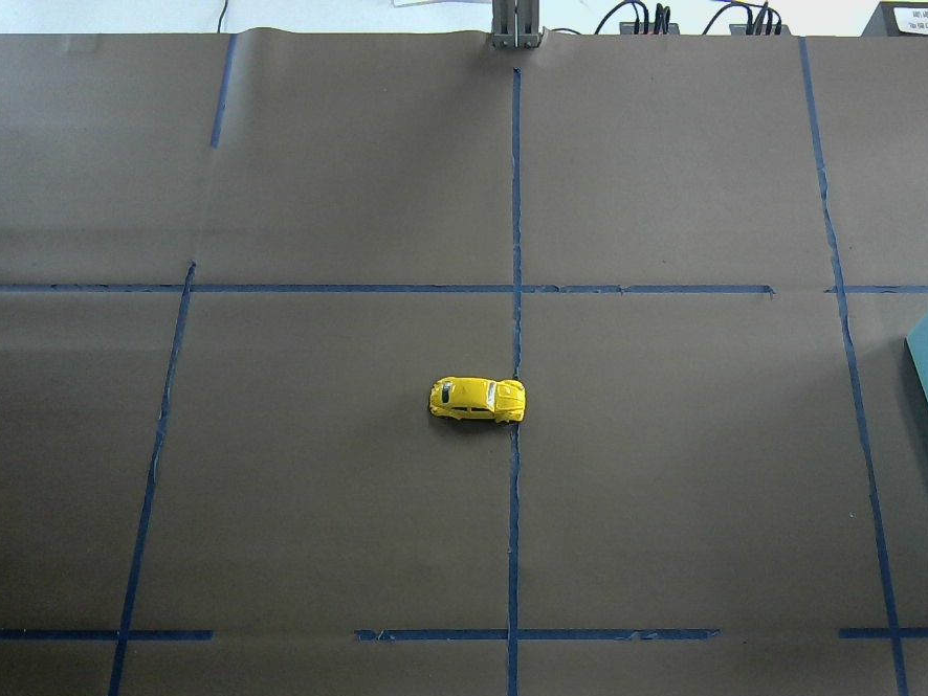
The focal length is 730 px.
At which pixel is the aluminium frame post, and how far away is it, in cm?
(514, 23), 98.9 cm
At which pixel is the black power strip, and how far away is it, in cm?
(766, 24), 112.5 cm
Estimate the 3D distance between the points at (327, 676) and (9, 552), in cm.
37.2
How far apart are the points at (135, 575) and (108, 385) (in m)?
0.227
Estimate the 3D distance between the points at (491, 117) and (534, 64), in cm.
11.0
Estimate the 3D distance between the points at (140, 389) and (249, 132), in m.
0.370
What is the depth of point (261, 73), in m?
1.004
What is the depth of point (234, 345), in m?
0.865
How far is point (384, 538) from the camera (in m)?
0.790
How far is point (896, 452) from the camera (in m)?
0.826
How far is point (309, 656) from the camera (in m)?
0.743
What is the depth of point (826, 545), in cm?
79.0
